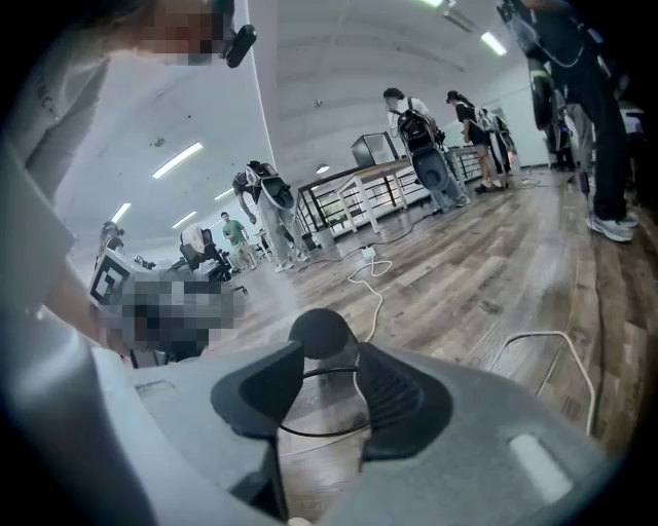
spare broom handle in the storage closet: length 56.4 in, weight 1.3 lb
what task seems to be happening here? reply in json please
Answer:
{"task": "unclear, but people wearing backpack-like gear are standing around a room while a gripper is held with nothing clearly in its jaws"}
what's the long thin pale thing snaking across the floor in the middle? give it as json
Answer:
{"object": "white cable"}
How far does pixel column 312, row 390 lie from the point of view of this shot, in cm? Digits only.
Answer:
39.5
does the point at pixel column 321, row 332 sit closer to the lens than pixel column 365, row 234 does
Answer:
yes
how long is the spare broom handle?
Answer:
56.4 in
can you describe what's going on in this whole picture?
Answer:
it's a fisheye view of a big room with a wood-look floor, white walls and strip lights on the ceiling. several people are standing around, some wearing backpack-like gear, with tables and a metal railing-like frame behind them. a grey and black gripper fills the bottom of the view, and pale cables run across the floor.
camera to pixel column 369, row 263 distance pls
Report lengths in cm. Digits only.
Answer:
108.6
